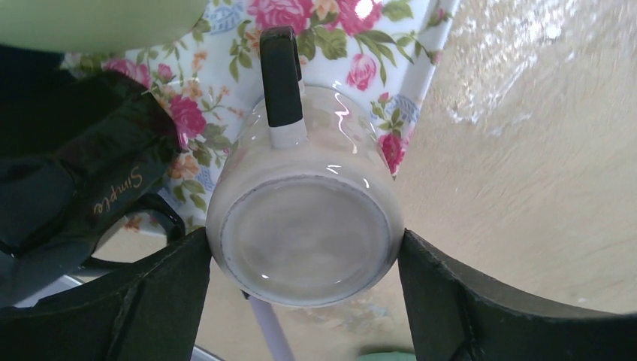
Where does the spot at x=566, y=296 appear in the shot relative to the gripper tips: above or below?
below
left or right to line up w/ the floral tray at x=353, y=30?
right
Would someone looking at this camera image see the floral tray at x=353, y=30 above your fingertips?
yep
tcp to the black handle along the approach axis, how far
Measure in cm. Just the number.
1.1
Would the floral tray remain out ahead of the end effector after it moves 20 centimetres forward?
nope
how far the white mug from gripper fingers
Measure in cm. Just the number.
2.9
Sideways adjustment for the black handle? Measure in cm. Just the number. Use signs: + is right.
-0.6
